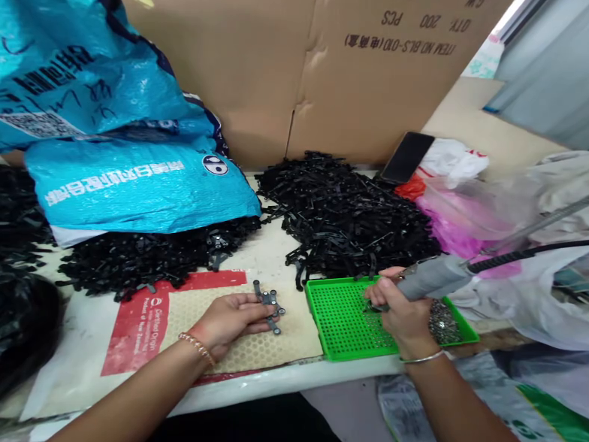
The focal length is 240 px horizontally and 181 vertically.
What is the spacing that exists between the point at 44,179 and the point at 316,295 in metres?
0.513

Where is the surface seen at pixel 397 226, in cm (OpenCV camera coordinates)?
(20.1, 1.3, 48.5)

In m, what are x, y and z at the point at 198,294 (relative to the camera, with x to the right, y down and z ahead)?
(-0.162, 0.163, 0.385)

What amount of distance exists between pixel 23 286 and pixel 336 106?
0.666 m

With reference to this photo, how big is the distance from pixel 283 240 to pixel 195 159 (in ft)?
0.916

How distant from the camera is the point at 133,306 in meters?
0.372

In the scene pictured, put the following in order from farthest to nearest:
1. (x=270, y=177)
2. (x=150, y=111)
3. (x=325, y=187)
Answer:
(x=270, y=177)
(x=325, y=187)
(x=150, y=111)

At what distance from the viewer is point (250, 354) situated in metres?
0.334

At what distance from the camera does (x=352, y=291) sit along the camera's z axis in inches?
17.49

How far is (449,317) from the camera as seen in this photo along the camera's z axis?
0.427 meters

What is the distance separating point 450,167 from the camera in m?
0.590

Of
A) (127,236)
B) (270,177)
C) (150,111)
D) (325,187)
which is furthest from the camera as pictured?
(270,177)

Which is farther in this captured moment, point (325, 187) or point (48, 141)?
point (325, 187)

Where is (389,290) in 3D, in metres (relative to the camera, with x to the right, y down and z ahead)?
(0.120, 0.118, 0.317)

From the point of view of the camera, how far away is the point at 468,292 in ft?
1.576

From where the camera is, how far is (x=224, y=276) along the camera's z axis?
437 mm

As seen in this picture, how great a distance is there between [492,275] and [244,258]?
18.60 inches

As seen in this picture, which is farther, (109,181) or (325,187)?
(325,187)

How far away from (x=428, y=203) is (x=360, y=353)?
1.320 feet

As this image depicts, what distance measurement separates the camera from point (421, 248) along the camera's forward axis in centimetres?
50.7

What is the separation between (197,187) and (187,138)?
157mm

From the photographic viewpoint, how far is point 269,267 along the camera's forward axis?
0.467 metres

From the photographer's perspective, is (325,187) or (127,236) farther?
(325,187)
